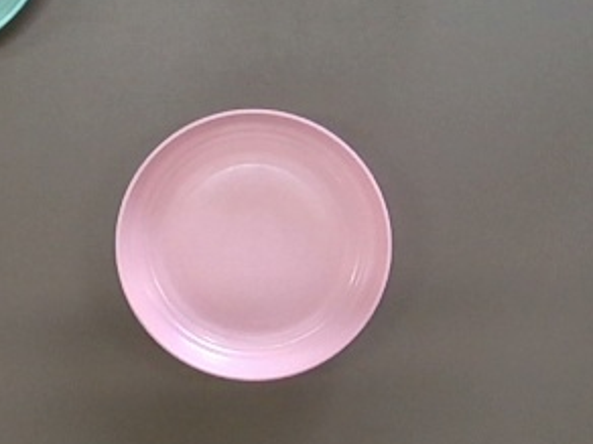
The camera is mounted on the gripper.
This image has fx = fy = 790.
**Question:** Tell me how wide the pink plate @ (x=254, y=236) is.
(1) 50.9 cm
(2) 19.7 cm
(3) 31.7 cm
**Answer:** 2

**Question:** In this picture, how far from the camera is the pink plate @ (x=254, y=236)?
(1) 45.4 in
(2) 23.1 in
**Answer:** 2

